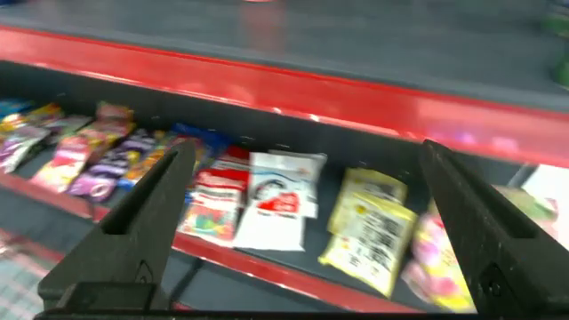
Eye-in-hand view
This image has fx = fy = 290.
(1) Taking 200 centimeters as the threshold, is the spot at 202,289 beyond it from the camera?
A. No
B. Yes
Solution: A
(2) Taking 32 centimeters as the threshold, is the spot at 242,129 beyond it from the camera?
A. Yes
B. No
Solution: A
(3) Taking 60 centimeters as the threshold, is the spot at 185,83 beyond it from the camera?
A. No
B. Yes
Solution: A
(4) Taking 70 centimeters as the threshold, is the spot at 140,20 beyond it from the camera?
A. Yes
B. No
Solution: B
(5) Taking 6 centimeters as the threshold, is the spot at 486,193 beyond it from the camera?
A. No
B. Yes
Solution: B
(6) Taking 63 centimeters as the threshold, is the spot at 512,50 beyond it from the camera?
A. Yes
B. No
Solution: B
